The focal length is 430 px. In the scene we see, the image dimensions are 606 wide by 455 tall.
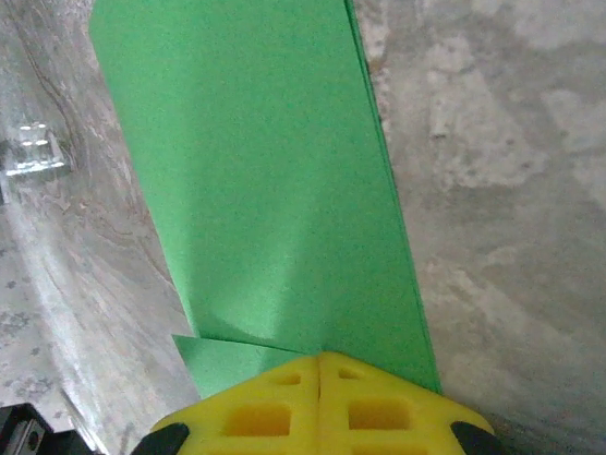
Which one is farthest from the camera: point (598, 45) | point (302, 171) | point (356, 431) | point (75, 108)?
point (75, 108)

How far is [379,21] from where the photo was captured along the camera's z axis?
0.06m

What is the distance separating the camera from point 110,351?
0.936 feet

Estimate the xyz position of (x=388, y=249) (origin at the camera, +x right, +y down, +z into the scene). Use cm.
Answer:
(1.4, 0.4, 7.2)

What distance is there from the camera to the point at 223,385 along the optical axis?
14.2 centimetres

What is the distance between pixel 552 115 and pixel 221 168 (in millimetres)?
76

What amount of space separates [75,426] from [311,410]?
75.1 centimetres

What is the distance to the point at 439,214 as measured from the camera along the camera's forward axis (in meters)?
0.06

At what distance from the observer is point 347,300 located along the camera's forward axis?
0.276 ft

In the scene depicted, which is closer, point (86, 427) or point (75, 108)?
point (75, 108)

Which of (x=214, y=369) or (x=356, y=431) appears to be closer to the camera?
(x=356, y=431)

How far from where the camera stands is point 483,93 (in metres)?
0.05

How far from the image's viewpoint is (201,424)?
0.07 m

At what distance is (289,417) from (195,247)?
0.07 meters

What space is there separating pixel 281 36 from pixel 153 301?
13.6 centimetres

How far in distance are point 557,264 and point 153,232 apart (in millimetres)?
134

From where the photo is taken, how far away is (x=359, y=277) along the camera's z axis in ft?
0.26

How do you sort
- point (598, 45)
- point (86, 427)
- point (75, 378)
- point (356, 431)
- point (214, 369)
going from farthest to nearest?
1. point (86, 427)
2. point (75, 378)
3. point (214, 369)
4. point (356, 431)
5. point (598, 45)

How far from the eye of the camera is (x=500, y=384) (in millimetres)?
62

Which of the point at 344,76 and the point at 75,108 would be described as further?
the point at 75,108

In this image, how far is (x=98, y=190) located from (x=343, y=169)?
6.11 inches

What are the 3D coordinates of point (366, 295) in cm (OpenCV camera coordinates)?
(1.2, 1.3, 7.9)

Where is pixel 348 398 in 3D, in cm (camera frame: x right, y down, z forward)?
(0.8, 2.9, 7.2)
